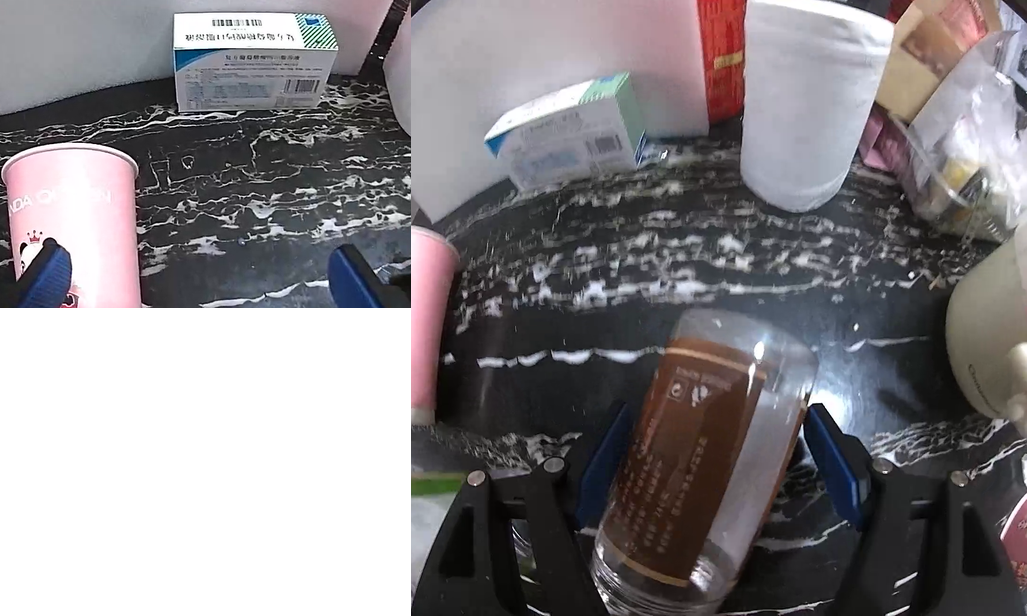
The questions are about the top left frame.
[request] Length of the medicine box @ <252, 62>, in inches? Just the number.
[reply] 4.8
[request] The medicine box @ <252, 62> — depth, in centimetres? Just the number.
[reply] 26.8
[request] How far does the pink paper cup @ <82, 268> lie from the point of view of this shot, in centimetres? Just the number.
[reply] 17.2
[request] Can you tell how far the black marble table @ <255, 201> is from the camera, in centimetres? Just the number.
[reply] 27.2
